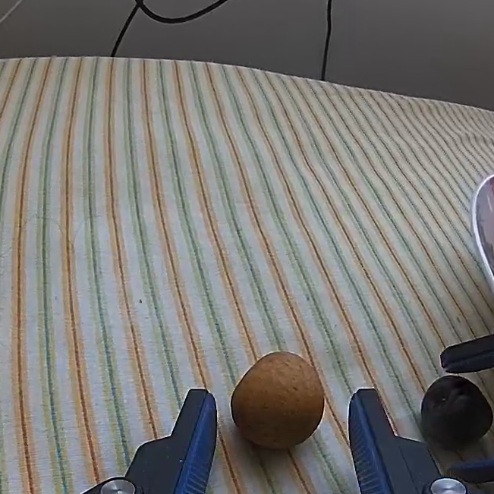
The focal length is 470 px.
The brown round fruit measures 2.4 cm across.
The estimated depth of the brown round fruit from the camera is 11.8 cm.
Measured point to point, the brown round fruit at pixel (278, 400) and the striped cloth at pixel (26, 250) are 10.1 cm apart.
